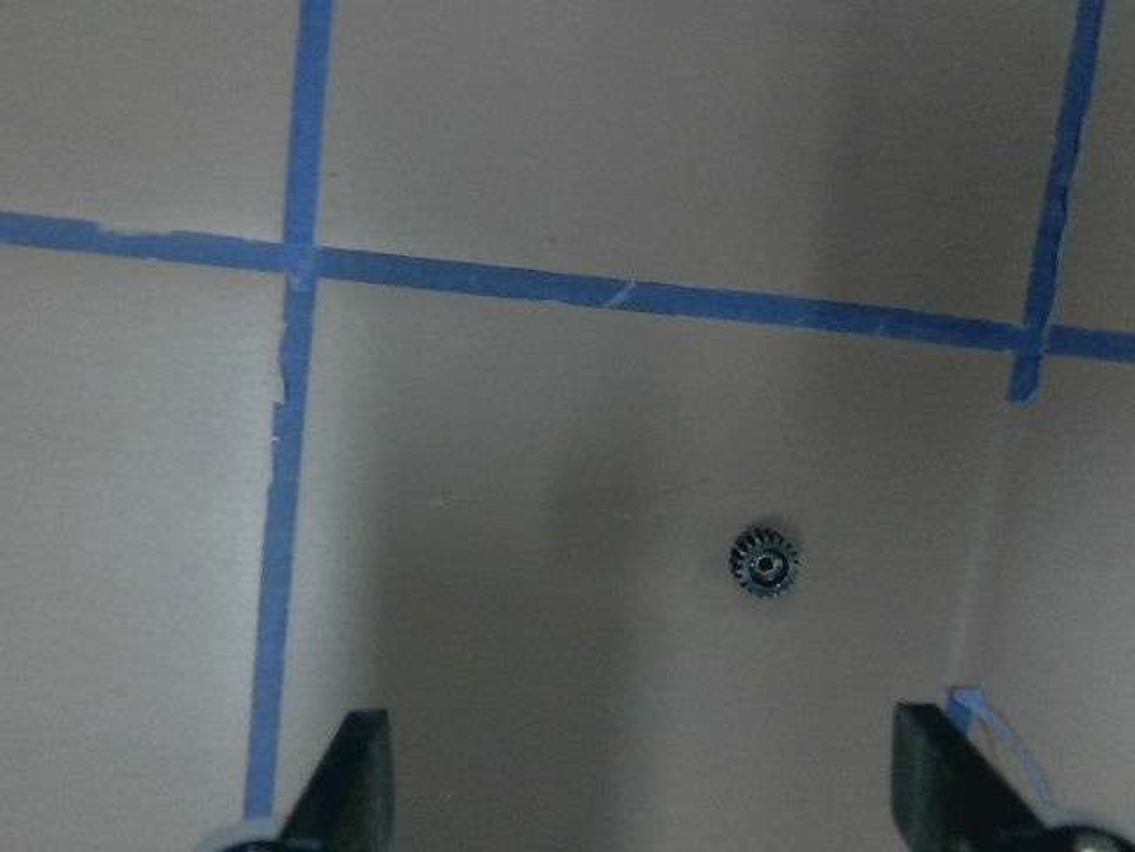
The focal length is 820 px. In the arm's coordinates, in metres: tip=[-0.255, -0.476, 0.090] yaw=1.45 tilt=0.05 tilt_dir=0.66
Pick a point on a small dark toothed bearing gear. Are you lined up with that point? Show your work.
Small dark toothed bearing gear: pixel (763, 558)
Spot straight below the gripper: (600, 563)
Gap right in the image ≈ 0.053 m
Gap up in the image ≈ 0.000 m
Image right, in the arm's axes = (cos(yaw), sin(yaw)) = (cos(1.45), sin(1.45)) = (0.121, 0.993)
Image up, in the arm's axes = (-sin(yaw), cos(yaw)) = (-0.993, 0.121)
Move = gap right × image right + gap up × image up = 0.053 × (0.121, 0.993) + 0.000 × (-0.993, 0.121) = (0.006, 0.053) m
Target = tip + move = (-0.255, -0.476) + (0.006, 0.053) = (-0.249, -0.423) m
Distance to move = √(0.006² + 0.053²) = 0.053 m
Lined up (within 0.02 m)? 0.053 ≥ 0.02, so no
